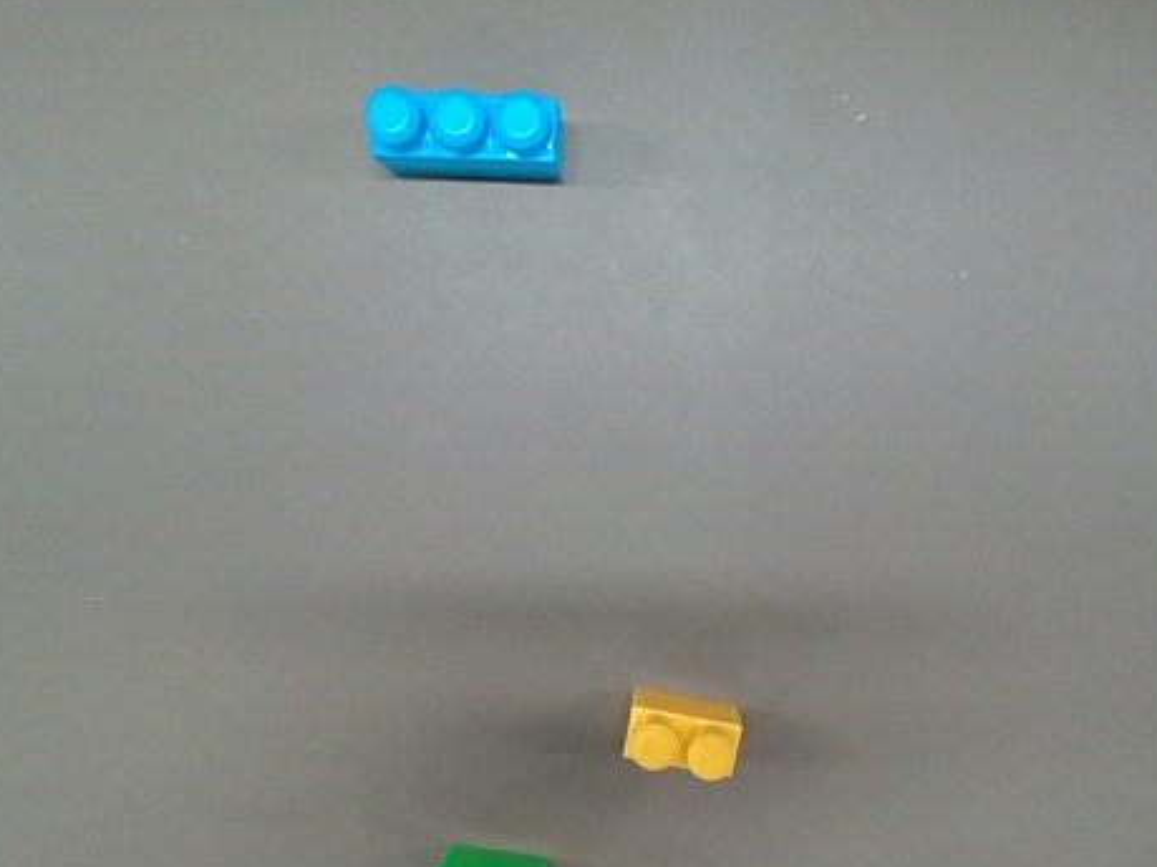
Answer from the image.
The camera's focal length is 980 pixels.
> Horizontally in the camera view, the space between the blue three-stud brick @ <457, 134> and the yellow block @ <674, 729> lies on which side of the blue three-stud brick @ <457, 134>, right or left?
right
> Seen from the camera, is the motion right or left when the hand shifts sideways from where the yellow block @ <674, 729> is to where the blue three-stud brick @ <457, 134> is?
left
